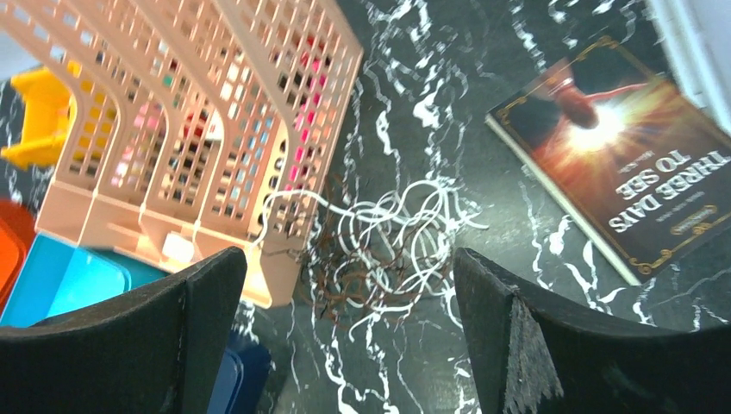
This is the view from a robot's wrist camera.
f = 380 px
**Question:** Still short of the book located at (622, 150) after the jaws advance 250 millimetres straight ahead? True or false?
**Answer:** False

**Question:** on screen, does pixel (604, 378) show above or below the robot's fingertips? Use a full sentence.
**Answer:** In the image, pixel (604, 378) is below the robot's fingertips.

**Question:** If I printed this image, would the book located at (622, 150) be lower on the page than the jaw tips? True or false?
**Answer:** False.

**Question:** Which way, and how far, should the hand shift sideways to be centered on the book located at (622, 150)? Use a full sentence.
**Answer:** The lateral shift required before the jaws line up with the book located at (622, 150) is 0.249 metres to the right.

